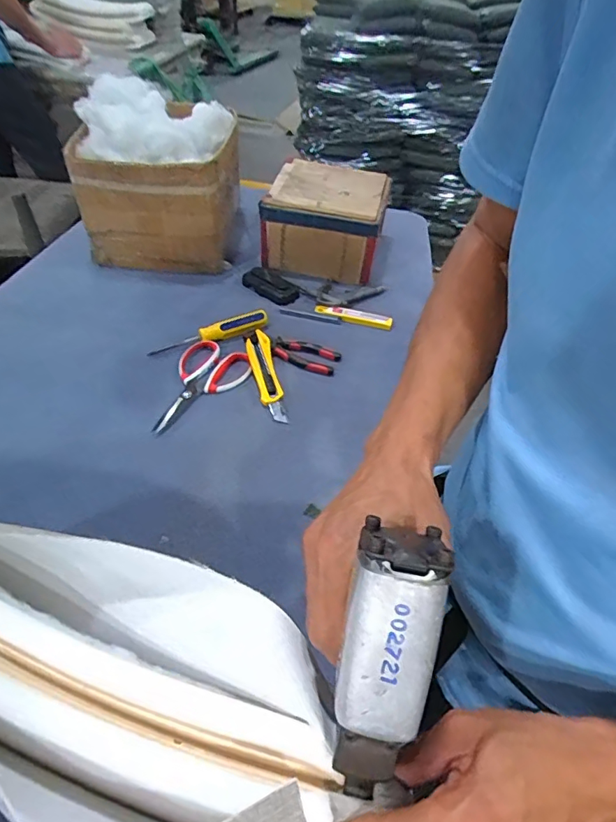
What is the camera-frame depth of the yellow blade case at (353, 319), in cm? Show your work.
Opposite edges: (314, 308), (392, 324)
Real size parallel to the image plane: about 13.8 cm
Size in the image = sqrt((392 - 314)^2 + (324 - 308)^2) = 80 px
Focal length: about 490 px
Depth = focal length * real size / size in the image = 490 * 13.8 / 80 = 84.5 cm
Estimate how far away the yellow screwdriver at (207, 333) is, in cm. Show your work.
Opposite edges: (147, 354), (267, 316)
Real size parallel to the image plane: about 20.2 cm
Size in the image = sqrt((267 - 147)^2 + (354 - 316)^2) = 126 px
Depth = focal length * real size / size in the image = 490 * 20.2 / 126 = 78.6 cm
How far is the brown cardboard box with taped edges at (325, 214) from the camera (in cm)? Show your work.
Opposite edges: (259, 208), (381, 230)
Real size parallel to the image plane: about 24.0 cm
Size in the image = sqrt((381 - 259)^2 + (230 - 208)^2) = 124 px
Depth = focal length * real size / size in the image = 490 * 24.0 / 124 = 94.8 cm
